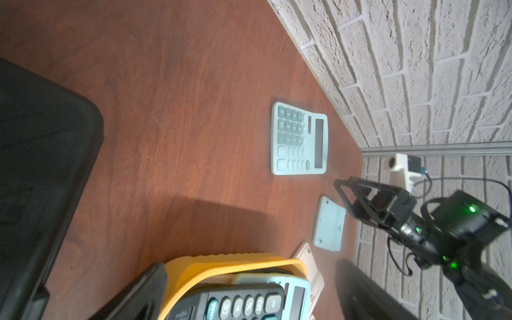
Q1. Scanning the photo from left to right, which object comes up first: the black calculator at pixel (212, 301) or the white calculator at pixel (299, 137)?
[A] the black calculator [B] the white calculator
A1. [A]

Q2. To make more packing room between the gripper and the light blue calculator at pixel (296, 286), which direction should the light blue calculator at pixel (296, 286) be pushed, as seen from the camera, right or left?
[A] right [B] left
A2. [A]

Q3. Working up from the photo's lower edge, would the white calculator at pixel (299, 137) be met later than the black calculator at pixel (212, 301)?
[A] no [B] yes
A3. [B]

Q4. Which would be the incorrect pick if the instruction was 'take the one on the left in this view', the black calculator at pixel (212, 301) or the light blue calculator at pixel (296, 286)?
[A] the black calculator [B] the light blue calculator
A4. [B]

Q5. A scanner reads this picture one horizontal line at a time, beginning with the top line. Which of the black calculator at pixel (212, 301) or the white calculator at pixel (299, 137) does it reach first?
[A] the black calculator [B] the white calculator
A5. [B]

